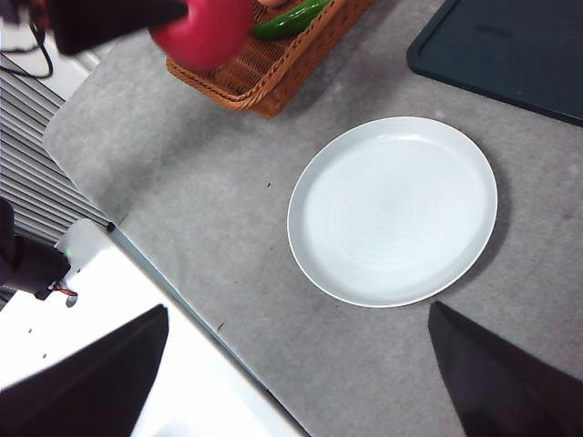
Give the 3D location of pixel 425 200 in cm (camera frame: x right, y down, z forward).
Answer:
(11.2, -1.5, 36.4)

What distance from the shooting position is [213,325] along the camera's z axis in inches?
15.95

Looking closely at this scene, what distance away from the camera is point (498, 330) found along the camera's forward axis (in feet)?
0.986

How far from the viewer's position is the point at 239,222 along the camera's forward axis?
0.449 meters

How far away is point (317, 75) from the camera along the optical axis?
1.617 feet

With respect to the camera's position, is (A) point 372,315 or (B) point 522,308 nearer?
(B) point 522,308

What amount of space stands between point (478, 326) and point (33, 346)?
0.552 metres

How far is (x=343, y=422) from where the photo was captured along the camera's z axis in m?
0.319

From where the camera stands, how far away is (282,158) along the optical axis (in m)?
0.461

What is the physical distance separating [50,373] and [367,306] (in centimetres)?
27.1

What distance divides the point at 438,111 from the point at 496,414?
35.7 cm

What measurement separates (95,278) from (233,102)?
0.272 meters

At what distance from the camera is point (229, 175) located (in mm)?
485

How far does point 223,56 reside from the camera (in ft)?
1.013

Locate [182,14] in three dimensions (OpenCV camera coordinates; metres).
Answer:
(-0.078, -0.137, 0.277)

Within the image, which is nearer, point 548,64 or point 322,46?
point 548,64

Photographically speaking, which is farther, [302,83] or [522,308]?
[302,83]

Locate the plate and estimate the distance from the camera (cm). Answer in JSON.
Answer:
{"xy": [393, 212], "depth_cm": 37.2}
